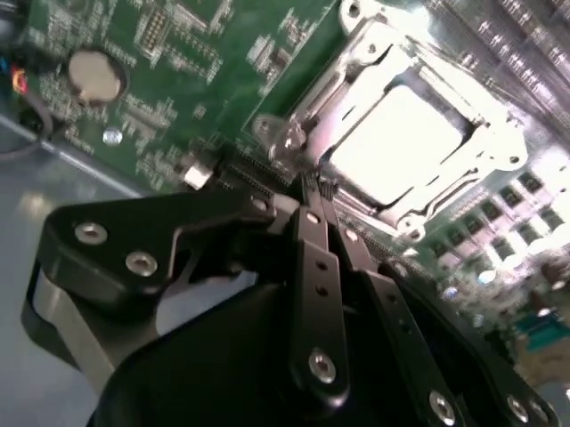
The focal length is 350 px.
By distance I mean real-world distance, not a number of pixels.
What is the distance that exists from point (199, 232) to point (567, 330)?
0.224m

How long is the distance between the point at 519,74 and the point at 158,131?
0.147m

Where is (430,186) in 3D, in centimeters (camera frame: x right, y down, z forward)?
(6.5, -1.1, 15.7)

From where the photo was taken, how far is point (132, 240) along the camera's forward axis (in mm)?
77

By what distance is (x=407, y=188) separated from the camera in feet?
0.517

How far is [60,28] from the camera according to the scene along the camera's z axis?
134 mm

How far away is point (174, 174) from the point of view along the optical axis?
170 mm

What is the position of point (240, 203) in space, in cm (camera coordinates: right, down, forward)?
(-1.4, -0.2, 11.1)

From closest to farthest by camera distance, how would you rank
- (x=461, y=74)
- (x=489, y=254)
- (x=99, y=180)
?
(x=461, y=74) → (x=99, y=180) → (x=489, y=254)

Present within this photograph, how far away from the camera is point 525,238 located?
0.174 m

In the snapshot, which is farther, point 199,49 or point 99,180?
point 99,180

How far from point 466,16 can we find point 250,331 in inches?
4.92

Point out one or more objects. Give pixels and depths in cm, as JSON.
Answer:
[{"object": "green circuit board", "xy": [179, 72], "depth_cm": 14.1}, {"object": "round coin battery", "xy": [93, 75], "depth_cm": 13.8}, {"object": "cpu cover", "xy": [374, 53], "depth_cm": 12.6}]

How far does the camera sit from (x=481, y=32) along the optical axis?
0.123 metres

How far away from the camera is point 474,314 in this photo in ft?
0.703

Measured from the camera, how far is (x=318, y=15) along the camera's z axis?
0.126 meters

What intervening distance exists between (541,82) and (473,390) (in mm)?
116

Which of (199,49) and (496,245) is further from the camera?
(496,245)
